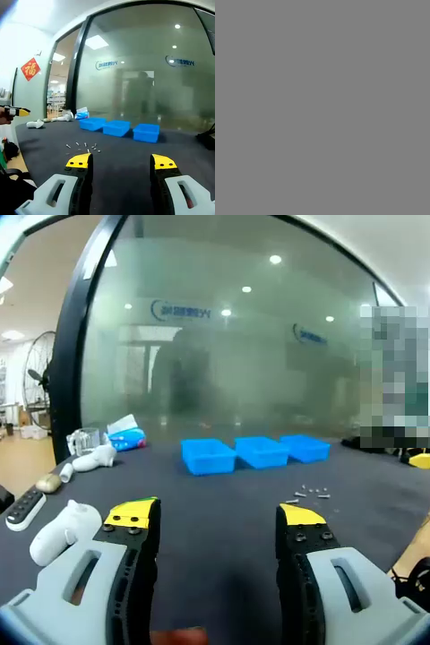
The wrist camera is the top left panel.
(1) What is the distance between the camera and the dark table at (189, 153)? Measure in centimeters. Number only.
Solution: 22.3
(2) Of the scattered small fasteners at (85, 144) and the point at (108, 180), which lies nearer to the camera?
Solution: point at (108, 180)
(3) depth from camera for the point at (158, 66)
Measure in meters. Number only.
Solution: 0.593
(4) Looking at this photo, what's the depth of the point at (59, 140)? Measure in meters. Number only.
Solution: 0.377
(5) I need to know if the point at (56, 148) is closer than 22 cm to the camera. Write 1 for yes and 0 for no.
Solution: 0
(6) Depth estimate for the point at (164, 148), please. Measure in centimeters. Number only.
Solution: 30.6
